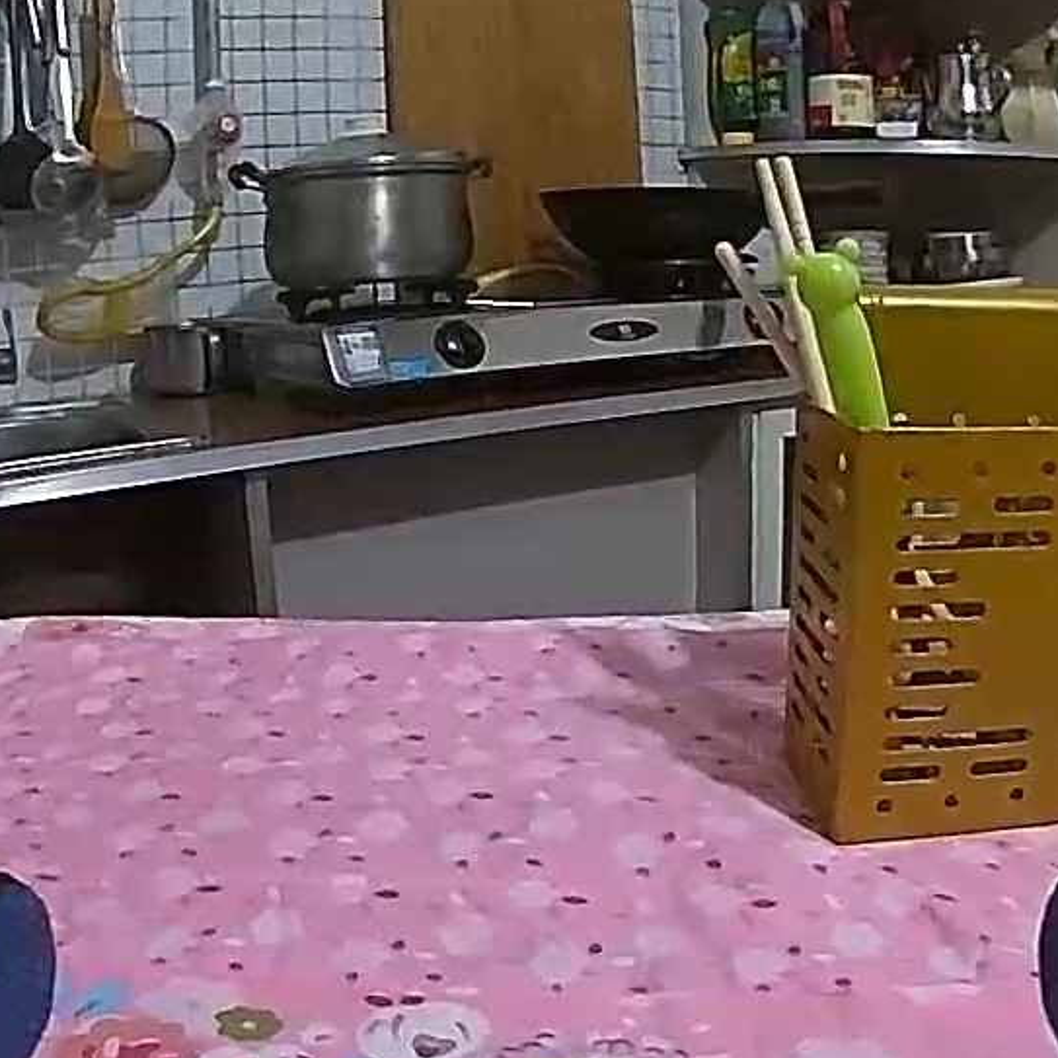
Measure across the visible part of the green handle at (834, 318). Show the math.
Real size ≈ 5.2 cm
Opposite edges: (821, 254), (858, 427)
Apparent size = sqrt((858 - 821)^2 + (427 - 254)^2) = 177 px
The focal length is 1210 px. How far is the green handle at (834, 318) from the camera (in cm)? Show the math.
Depth = focal length * real size / apparent size = 1210 * 5.2 / 177 = 35.5 cm
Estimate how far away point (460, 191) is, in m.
1.352
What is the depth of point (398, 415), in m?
1.165
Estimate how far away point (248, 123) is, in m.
1.566
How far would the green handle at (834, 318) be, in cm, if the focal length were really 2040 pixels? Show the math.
Depth = focal length * real size / apparent size = 2040 * 5.2 / 177 = 59.9 cm
